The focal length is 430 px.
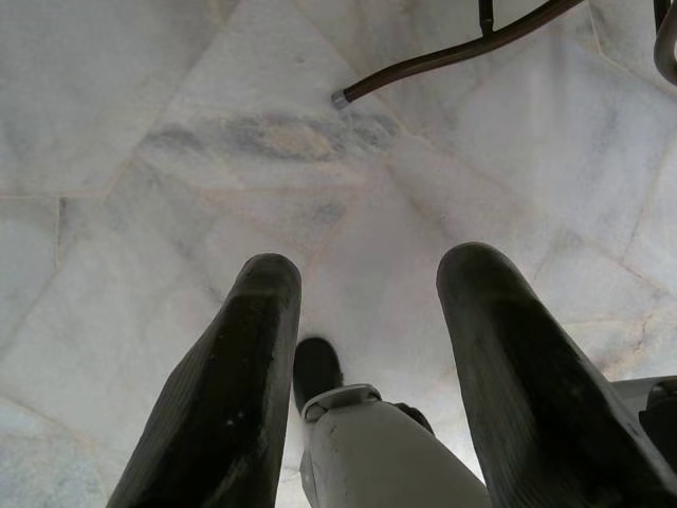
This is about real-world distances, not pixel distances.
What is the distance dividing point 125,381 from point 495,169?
0.640 metres

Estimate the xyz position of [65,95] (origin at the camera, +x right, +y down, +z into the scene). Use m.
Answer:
(-0.420, -0.243, 0.640)

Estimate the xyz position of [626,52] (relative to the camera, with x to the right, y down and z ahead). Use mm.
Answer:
(474, -342, 710)

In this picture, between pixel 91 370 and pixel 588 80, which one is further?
pixel 588 80

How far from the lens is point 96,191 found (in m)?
0.630

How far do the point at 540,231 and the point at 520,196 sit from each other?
0.063 metres

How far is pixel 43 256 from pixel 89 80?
10.75 inches

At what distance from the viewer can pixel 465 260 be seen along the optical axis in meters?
0.098

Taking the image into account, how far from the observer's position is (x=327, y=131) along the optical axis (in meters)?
0.659

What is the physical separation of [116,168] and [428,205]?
0.474 meters

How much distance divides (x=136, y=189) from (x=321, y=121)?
11.62 inches

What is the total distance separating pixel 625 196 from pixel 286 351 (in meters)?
0.785

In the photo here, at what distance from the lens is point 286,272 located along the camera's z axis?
0.098 meters

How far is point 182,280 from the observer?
0.626 meters

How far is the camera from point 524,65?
2.274 feet

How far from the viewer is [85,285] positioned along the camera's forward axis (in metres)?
0.618

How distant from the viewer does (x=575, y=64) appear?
0.701 metres

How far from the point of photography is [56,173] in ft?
2.064

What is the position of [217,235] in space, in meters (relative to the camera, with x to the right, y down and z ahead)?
(-0.187, -0.031, 0.635)
